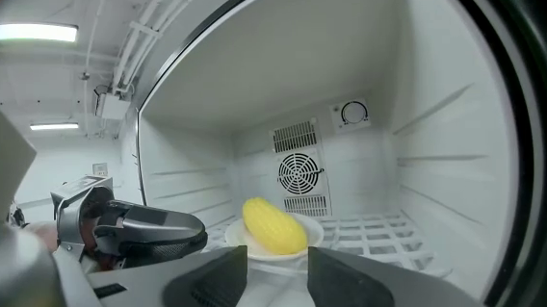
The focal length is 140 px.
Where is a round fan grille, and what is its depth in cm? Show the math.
Pixel: (298, 171)
Edges: (280, 165), (316, 182)
Size in the image = √((316 - 280)² + (182 - 165)²) = 40 px
Actual size ≈ 8.0 cm
Distance from the camera = focal length · actual size / size in the image = 140 · 8.0 / 40 = 28.0 cm
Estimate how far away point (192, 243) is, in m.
0.123
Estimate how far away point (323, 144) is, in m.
0.262
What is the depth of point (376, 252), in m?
0.121
